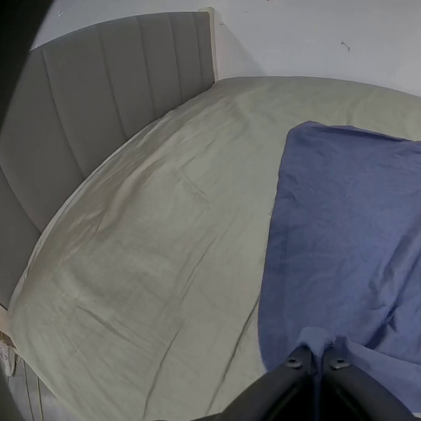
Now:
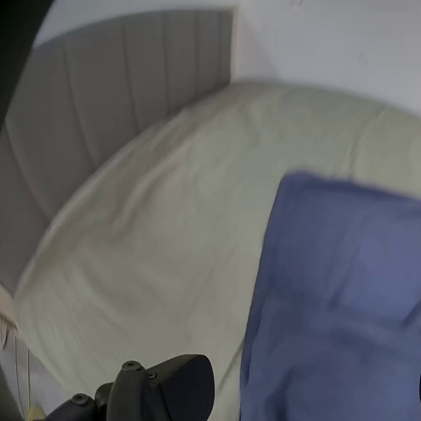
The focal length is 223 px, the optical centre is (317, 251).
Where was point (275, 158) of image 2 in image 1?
[267, 137]
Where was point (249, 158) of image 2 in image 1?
[240, 141]
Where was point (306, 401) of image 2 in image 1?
hidden
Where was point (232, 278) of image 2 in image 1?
[229, 256]
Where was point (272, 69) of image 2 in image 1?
[255, 66]
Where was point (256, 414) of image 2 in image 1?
hidden
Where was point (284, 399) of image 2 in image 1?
hidden
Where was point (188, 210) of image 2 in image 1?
[178, 196]
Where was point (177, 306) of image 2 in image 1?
[169, 294]
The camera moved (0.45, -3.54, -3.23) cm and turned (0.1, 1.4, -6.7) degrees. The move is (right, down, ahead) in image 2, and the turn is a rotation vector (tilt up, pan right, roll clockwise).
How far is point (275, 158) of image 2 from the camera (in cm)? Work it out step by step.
In image 1: (267, 137)
Lens distortion: too large to triangulate
Depth ≈ 37.3 cm
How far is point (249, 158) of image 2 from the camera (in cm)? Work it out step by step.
In image 1: (240, 141)
Lens distortion: too large to triangulate
Depth ≈ 36.3 cm
